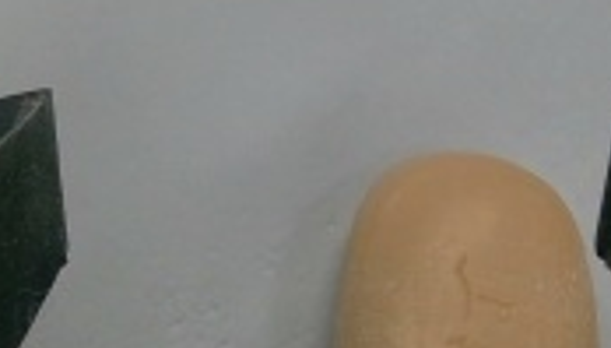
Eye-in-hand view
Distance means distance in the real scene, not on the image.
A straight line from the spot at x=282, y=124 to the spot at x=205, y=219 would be 3.4 centimetres long.
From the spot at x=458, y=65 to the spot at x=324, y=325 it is 8.4 centimetres.
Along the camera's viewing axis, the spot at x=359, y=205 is 20.0 centimetres out.
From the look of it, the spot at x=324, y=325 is 18.7 centimetres from the camera.
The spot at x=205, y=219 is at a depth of 19.7 centimetres.
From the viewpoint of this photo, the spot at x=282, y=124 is 20.8 centimetres away.
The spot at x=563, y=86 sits 21.8 centimetres from the camera.
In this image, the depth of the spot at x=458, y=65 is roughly 21.9 centimetres.
